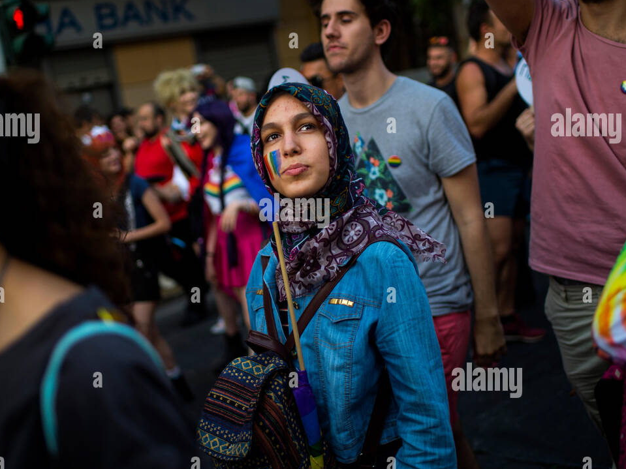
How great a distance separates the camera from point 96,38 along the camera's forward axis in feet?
14.8

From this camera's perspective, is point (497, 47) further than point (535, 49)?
Yes

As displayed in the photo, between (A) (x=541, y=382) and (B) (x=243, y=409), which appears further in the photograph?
(A) (x=541, y=382)

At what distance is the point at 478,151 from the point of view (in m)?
5.08

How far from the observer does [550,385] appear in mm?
4392

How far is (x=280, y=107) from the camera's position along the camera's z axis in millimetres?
2101

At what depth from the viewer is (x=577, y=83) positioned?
2.47 meters

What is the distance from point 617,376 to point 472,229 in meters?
1.09

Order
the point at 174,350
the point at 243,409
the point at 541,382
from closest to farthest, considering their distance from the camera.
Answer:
the point at 243,409
the point at 541,382
the point at 174,350

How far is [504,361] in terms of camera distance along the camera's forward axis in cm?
489

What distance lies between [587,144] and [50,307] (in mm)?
1901

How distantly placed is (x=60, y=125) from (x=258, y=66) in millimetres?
15742

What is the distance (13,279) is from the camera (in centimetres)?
113

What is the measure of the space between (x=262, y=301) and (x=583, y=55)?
1.35m

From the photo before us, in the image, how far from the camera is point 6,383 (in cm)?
102

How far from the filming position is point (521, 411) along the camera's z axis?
163 inches

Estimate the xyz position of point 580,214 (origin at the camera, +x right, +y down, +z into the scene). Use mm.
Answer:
(892, -67, 2475)

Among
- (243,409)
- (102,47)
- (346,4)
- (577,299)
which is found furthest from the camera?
(102,47)

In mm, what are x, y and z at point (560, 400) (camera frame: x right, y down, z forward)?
(1392, 938, 4165)

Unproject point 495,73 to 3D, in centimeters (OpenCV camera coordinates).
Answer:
(120, -106, 486)

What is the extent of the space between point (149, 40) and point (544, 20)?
43.6 ft

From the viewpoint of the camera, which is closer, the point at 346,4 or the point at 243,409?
the point at 243,409

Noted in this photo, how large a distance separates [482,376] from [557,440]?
2.87ft
